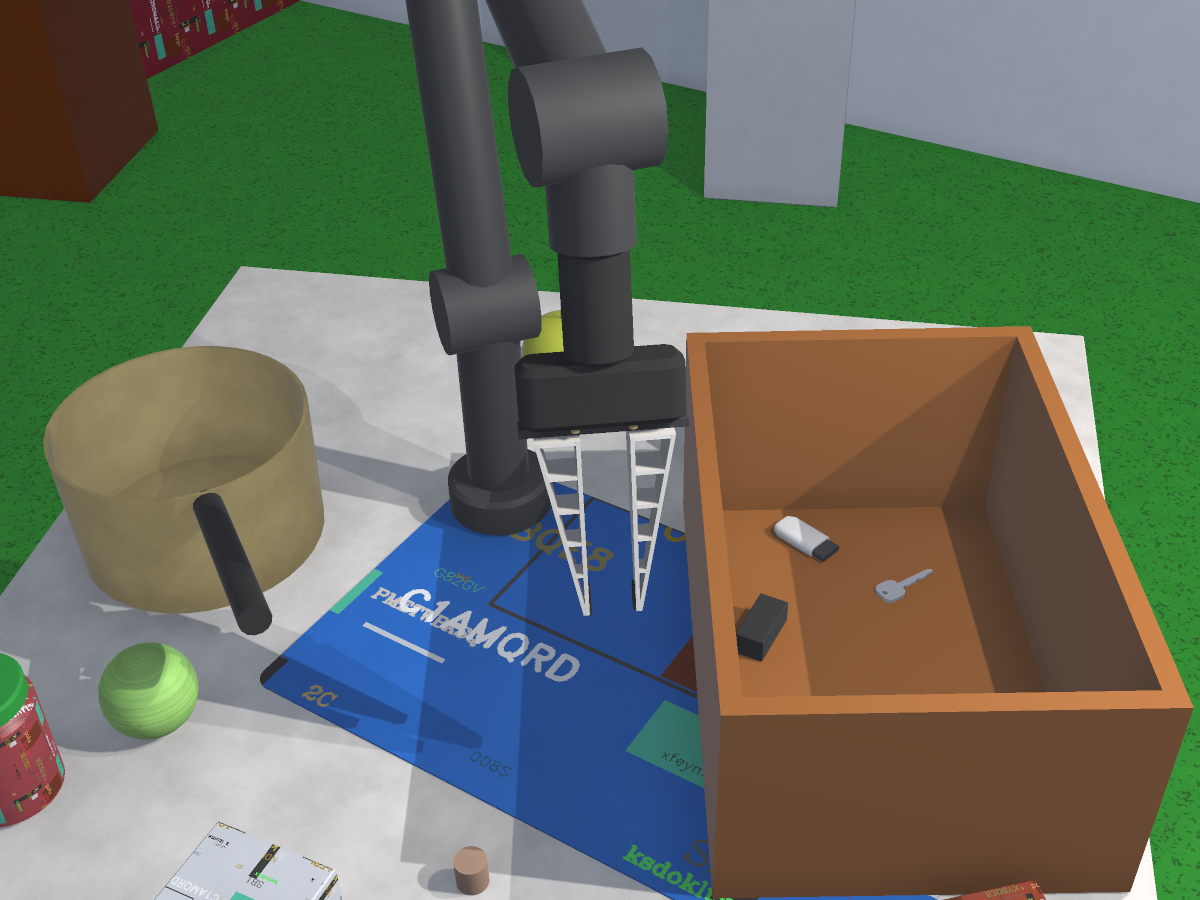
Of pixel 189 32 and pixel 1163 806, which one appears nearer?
pixel 1163 806

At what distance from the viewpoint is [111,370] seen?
117.4 centimetres

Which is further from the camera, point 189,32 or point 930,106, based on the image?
point 189,32

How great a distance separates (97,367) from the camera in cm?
277.7

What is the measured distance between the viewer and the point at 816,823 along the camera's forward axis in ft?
2.82

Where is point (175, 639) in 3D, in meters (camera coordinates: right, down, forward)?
(-0.321, 0.143, 1.094)

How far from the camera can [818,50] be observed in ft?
9.81

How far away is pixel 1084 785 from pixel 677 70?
309.2 cm

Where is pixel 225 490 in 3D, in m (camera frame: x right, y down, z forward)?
(-0.273, 0.030, 1.056)

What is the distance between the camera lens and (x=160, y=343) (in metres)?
2.84

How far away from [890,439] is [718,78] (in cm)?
207.4

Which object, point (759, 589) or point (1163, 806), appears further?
point (1163, 806)

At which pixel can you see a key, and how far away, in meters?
(897,589), 1.109 meters

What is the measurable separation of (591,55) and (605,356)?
0.16 m

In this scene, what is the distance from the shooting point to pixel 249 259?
121.38 inches

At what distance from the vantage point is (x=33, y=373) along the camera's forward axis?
108.89 inches

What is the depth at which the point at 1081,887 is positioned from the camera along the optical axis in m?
0.90

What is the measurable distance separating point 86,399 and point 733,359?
519 millimetres

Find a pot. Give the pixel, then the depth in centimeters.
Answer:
(183, 450), 125.1 centimeters
